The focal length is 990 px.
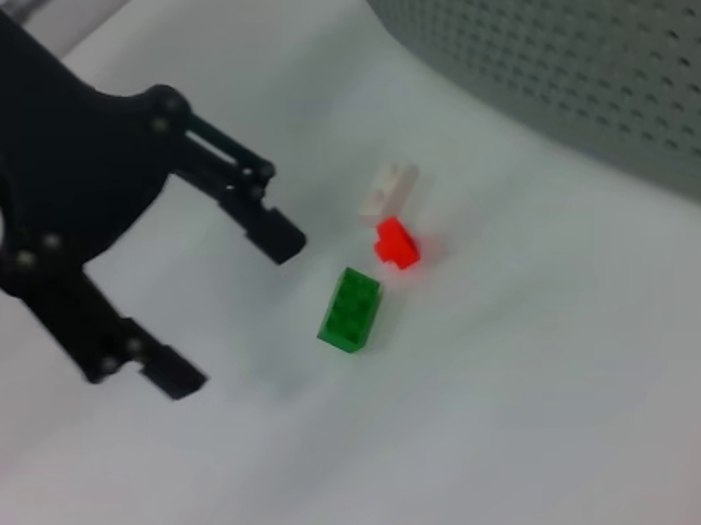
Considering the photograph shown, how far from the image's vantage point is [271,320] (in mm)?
437

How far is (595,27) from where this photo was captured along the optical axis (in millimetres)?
299

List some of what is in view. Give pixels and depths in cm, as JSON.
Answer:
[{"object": "blocks", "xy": [352, 310], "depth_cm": 39.8}]

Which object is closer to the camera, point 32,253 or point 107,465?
point 32,253

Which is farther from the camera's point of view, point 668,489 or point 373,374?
point 373,374

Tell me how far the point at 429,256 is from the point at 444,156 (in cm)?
5.9

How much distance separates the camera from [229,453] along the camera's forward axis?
15.74 inches

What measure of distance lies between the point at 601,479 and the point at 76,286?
0.572 feet

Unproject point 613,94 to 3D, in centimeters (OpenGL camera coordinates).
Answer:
(8.6, 5.5, -32.5)

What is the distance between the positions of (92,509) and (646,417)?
235mm

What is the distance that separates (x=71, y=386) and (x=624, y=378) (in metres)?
0.280

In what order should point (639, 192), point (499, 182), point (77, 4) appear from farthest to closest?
point (77, 4), point (499, 182), point (639, 192)

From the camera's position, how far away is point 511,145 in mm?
426

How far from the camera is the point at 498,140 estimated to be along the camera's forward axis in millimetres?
432

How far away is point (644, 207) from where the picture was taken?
0.364m

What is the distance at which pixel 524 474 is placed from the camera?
32.1 cm

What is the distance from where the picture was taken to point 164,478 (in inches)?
16.15

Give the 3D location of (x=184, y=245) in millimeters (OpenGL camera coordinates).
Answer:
(-86, 9, -514)
